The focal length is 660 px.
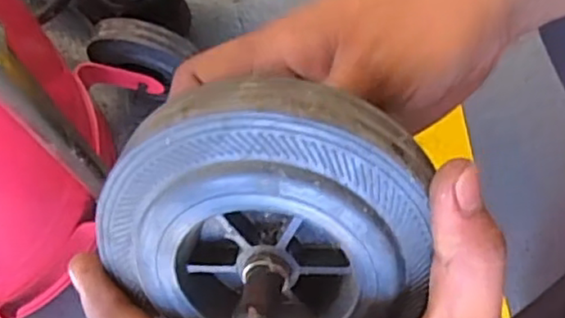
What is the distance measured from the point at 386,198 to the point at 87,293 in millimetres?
113

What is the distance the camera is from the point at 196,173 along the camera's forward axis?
0.203 m

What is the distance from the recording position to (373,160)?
196 millimetres

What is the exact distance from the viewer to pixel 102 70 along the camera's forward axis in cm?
66.6

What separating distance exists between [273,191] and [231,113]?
0.088ft

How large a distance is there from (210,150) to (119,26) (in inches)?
17.95

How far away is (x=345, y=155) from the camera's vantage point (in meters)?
0.196

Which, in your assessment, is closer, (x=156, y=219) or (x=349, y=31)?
(x=156, y=219)

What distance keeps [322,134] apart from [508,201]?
51.2 cm

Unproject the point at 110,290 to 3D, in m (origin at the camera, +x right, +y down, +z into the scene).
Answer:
(-0.063, 0.048, 0.234)

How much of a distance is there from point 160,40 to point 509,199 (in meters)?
0.372

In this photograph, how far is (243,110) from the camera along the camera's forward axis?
0.638ft

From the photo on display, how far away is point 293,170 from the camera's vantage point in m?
0.197

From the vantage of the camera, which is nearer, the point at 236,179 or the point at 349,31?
the point at 236,179

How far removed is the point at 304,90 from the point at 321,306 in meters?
0.081

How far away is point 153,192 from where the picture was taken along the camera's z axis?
0.687 feet

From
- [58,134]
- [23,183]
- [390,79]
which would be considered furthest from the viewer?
[23,183]

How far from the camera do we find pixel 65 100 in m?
0.646

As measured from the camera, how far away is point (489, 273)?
7.57 inches

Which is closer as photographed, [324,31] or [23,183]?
[324,31]

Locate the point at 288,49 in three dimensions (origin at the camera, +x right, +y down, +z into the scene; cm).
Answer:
(0.2, -4.3, 26.8)

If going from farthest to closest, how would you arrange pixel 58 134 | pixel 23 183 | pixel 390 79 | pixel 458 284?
pixel 23 183
pixel 58 134
pixel 390 79
pixel 458 284

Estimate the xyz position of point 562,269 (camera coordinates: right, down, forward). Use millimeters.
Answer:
(289, 115, 675)
